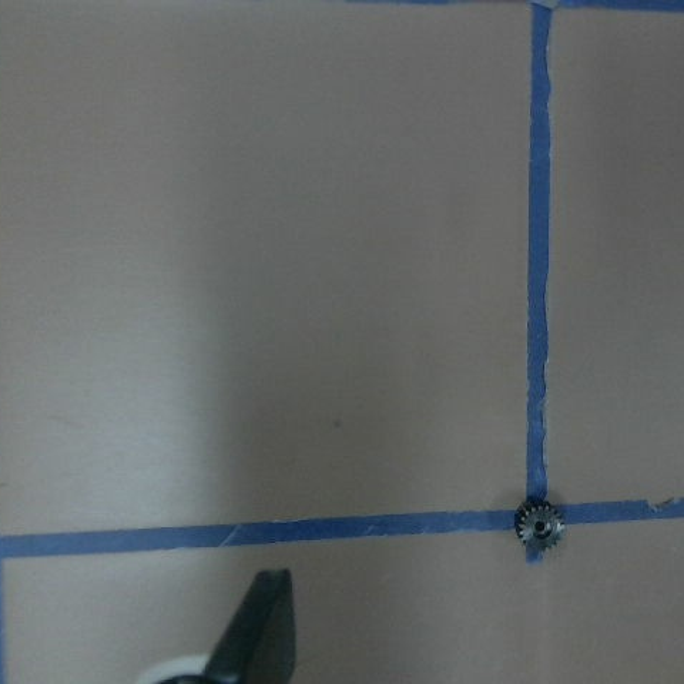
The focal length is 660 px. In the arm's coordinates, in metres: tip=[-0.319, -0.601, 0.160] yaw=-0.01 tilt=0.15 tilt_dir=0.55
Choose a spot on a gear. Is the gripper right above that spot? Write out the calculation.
Gear: at (537, 519)
Spot straight below the gripper: (428, 458)
Error right in the picture: about 0.051 m
Error up in the picture: about -0.030 m
Picture right, in the arm's axes = (cos(yaw), sin(yaw)) = (cos(-0.01), sin(-0.01)) = (1.000, -0.010)
Picture up, in the arm's axes = (-sin(yaw), cos(yaw)) = (0.010, 1.000)
Move = error right * picture right + error up * picture up = 0.051 * (1.000, -0.010) + (-0.030) * (0.010, 1.000) = (0.051, -0.031) m
Goal = tip + move = (-0.319, -0.601) + (0.051, -0.031) = (-0.268, -0.632) m
Length of the move = sqrt(0.051^2 + (-0.031)^2) = 0.060 m
Lined up (within 0.02 m)? 0.060 >= 0.02, so no
